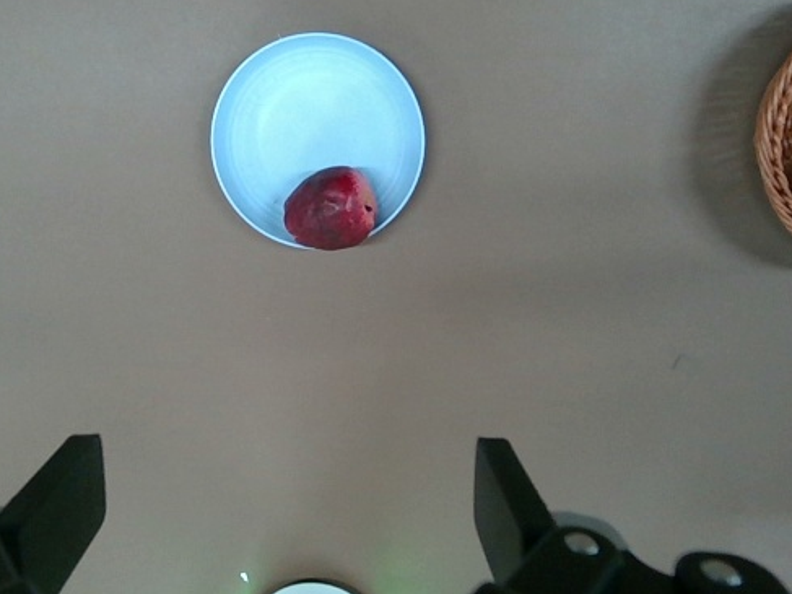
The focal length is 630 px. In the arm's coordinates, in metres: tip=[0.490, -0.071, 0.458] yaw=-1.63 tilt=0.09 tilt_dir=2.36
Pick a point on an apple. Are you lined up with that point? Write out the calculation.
Apple: at (330, 209)
Where the gripper would land: (344, 235)
Offset right in the picture ~ -0.012 m
Offset up in the picture ~ 0.023 m
Picture right, in the arm's axes = (cos(yaw), sin(yaw)) = (cos(-1.63), sin(-1.63)) = (-0.059, -0.998)
Picture up, in the arm's axes = (-sin(yaw), cos(yaw)) = (0.998, -0.059)
Move = offset right * picture right + offset up * picture up = -0.012 * (-0.059, -0.998) + 0.023 * (0.998, -0.059) = (0.024, 0.011) m
Target = tip + move = (0.490, -0.071) + (0.024, 0.011) = (0.514, -0.060) m
Distance to move = sqrt(0.024**2 + 0.011**2) = 0.026 m
Lined up (within 0.02 m)? 0.026 >= 0.02, so no
